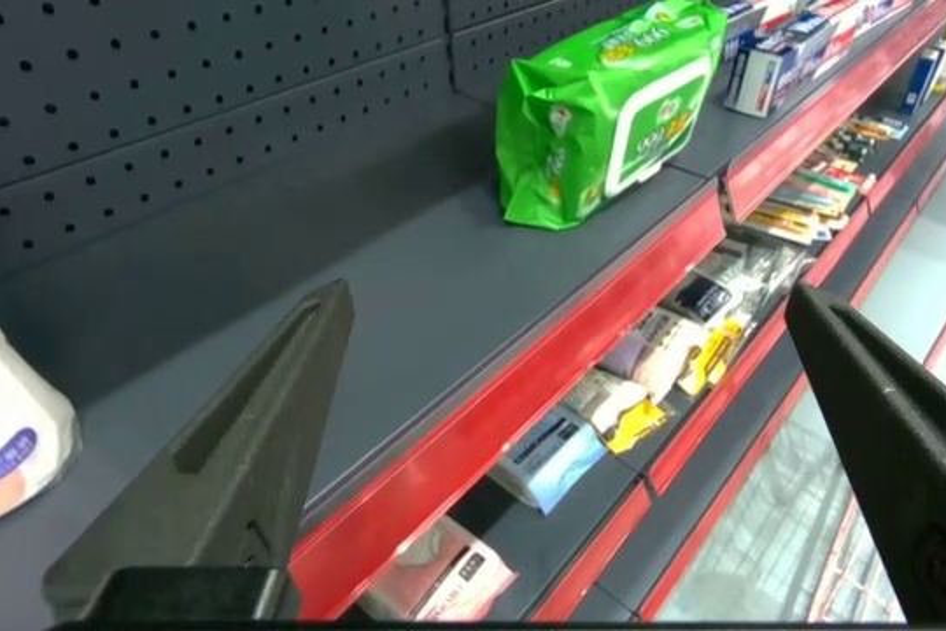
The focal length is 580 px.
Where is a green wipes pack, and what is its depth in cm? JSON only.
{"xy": [598, 104], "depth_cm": 33.8}
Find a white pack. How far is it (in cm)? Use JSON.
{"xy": [23, 414], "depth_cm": 25.0}
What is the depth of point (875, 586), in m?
1.155
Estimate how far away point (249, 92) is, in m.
0.465
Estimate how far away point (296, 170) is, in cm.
47.5
